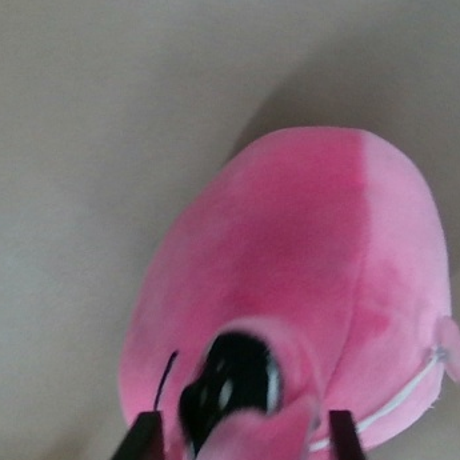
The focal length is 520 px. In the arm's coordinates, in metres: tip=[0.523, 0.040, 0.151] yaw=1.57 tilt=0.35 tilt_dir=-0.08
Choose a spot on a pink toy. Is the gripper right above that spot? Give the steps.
Pink toy: at (298, 291)
Going straight down, the gripper lands at: (245, 435)
Gap right in the image ≈ 0.017 m
Gap up in the image ≈ 0.038 m
Image right, in the arm's axes = (cos(yaw), sin(yaw)) = (cos(1.57), sin(1.57)) = (0.001, 1.000)
Image up, in the arm's axes = (-sin(yaw), cos(yaw)) = (-1.000, 0.001)
Move = gap right · image right + gap up · image up = 0.017 · (0.001, 1.000) + 0.038 · (-1.000, 0.001) = (-0.038, 0.017) m
Goal = tip + move = (0.523, 0.040) + (-0.038, 0.017) = (0.485, 0.057) m
Distance to move = √((-0.038)² + 0.017²) = 0.042 m
Lined up (within 0.02 m)? 0.042 ≥ 0.02, so no
